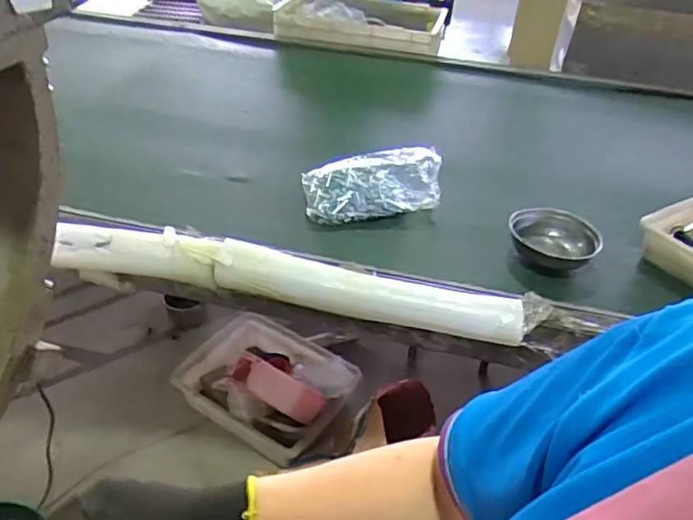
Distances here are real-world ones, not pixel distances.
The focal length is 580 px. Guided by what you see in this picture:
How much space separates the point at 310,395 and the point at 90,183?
911 millimetres

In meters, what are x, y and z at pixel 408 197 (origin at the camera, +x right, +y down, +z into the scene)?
(0.125, -0.127, 1.163)

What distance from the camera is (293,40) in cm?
207.2

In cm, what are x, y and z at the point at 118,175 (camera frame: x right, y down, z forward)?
(-45.2, -16.7, 114.3)

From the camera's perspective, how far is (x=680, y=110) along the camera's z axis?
5.157 feet

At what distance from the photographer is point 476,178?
133.5 centimetres

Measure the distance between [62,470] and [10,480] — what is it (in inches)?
5.23

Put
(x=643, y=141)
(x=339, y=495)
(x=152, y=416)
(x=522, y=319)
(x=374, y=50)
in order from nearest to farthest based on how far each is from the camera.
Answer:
(x=339, y=495), (x=522, y=319), (x=643, y=141), (x=152, y=416), (x=374, y=50)

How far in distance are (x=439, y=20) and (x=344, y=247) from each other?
6.169ft

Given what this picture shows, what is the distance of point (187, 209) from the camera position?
3.814ft

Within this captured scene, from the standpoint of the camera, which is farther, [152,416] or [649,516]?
[152,416]

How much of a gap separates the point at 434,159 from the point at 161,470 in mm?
1193

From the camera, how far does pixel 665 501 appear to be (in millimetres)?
201

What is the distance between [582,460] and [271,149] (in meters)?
1.238

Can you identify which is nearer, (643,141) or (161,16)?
(643,141)

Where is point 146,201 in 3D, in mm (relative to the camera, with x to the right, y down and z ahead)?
(-402, -116, 1158)

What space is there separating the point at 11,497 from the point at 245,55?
149.7 centimetres

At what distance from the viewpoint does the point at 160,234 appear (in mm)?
993

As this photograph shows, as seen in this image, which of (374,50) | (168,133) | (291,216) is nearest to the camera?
(291,216)

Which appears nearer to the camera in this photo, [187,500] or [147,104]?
[187,500]

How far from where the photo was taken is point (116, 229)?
96.9 cm

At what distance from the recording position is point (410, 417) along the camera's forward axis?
1452 mm

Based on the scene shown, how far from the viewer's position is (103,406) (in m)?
1.817
